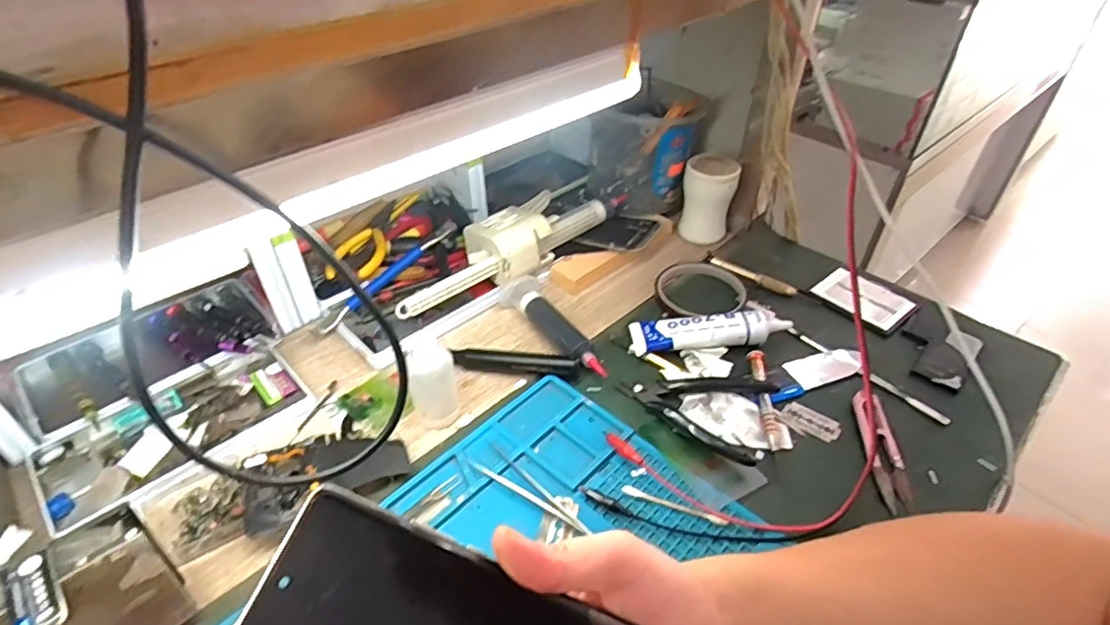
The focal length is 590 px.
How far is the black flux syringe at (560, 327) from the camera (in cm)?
53.2
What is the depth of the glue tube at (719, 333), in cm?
51.6
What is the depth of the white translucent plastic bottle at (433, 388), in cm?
44.4
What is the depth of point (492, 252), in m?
0.542
